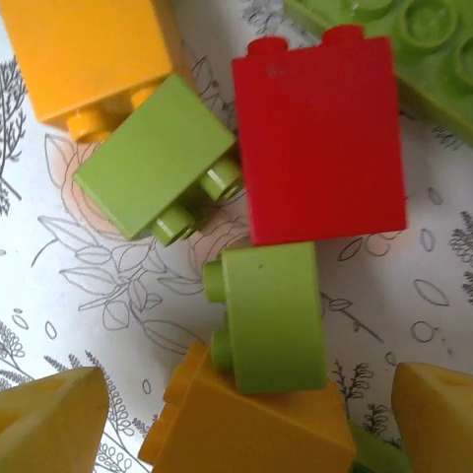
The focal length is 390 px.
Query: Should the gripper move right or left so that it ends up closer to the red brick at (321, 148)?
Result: right
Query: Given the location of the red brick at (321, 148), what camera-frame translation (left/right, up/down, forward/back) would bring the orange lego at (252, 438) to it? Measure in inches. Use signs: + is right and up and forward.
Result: [+0.5, +2.4, -0.2]
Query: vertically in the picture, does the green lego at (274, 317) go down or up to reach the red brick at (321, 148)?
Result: up
